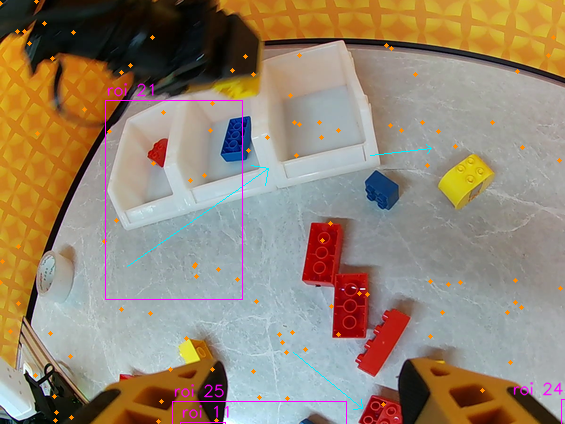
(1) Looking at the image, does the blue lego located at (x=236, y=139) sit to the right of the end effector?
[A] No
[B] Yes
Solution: [A]
